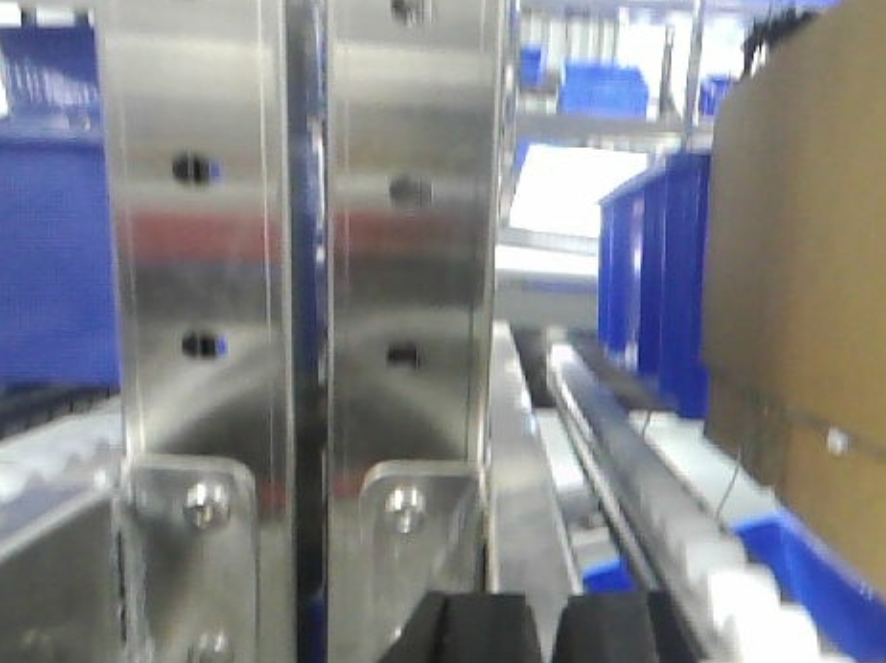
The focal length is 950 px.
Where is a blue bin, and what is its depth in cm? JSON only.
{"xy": [25, 250], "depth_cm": 70.0}
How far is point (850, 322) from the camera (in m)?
0.33
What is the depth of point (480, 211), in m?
0.28
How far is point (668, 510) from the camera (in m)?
0.42
